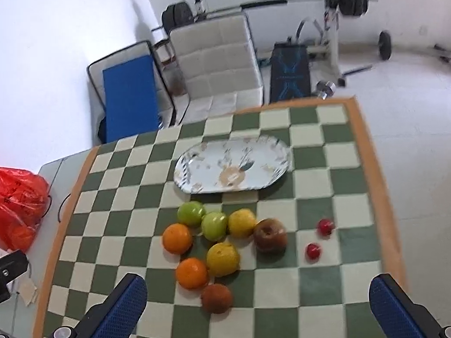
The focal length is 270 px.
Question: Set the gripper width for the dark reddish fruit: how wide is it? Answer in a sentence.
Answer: It measures about 5.8 centimetres.

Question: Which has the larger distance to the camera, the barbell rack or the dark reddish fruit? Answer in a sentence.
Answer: The farther one is the barbell rack.

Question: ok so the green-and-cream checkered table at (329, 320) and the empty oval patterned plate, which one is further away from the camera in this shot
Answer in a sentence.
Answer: The empty oval patterned plate is the farther one.

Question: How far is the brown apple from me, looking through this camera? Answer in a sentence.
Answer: It's about 48.3 centimetres away.

